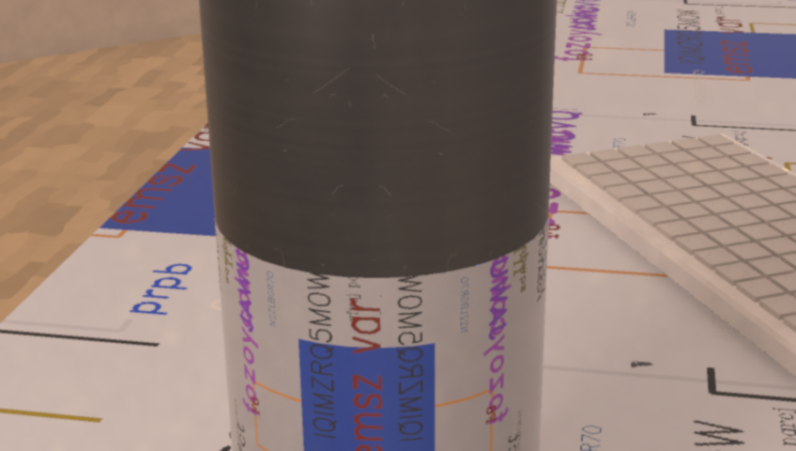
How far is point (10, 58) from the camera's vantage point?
11.165 ft

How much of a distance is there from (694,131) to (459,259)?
1.961 ft

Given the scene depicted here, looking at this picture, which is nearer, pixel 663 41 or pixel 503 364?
pixel 503 364

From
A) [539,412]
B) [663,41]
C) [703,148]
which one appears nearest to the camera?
[539,412]

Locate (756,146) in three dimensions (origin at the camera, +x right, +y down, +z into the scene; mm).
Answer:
(236, -52, 830)

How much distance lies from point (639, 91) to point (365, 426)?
2.225 ft

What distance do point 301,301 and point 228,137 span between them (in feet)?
0.140

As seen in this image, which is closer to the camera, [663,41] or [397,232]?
[397,232]

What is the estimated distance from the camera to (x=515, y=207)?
0.302 meters

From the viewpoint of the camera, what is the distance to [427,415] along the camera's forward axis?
0.310 metres

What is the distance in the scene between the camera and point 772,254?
0.638m

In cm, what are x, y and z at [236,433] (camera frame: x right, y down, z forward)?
(-4.4, 5.6, 34.1)

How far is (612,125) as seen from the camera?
872 mm

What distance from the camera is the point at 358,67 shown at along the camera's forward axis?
0.274 meters

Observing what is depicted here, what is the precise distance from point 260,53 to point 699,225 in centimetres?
43.3

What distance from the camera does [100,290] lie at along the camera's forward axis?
642 mm

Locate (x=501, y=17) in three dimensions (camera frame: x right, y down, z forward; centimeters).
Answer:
(2.3, -4.6, 27.9)

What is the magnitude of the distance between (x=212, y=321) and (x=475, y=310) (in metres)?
0.325

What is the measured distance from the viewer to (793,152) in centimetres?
81.8

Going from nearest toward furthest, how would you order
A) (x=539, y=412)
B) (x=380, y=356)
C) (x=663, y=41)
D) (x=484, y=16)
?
(x=484, y=16) → (x=380, y=356) → (x=539, y=412) → (x=663, y=41)

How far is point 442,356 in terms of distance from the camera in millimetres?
305

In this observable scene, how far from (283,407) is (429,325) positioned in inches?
1.79
